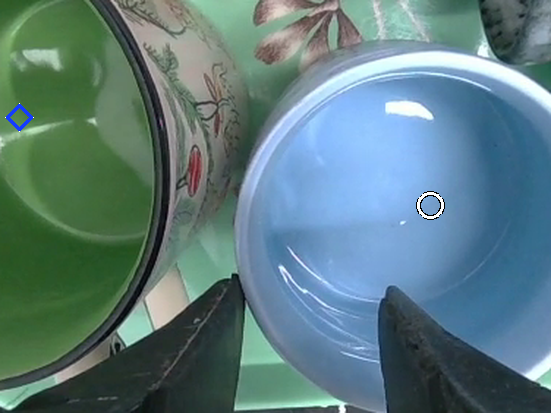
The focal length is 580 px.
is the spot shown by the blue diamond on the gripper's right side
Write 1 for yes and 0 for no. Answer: 0
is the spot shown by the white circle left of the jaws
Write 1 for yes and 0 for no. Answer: 0
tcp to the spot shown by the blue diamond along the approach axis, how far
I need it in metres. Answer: 0.082 metres.
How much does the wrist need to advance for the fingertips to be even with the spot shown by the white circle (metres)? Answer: It's 0.046 metres.
